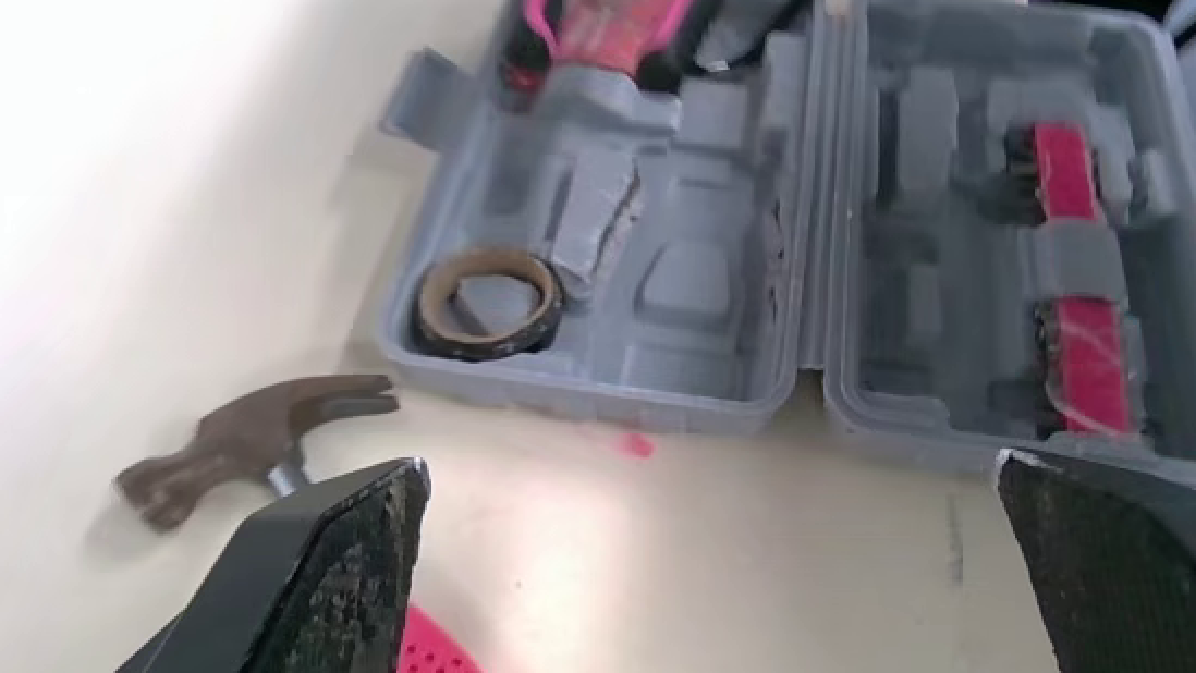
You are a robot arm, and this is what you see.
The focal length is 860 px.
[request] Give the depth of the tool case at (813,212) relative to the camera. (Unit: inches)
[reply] 10.4 inches
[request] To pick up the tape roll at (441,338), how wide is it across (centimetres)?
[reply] 4.1 centimetres
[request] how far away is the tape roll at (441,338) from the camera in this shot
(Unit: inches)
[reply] 9.2 inches
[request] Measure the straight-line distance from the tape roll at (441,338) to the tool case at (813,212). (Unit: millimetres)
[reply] 120 millimetres
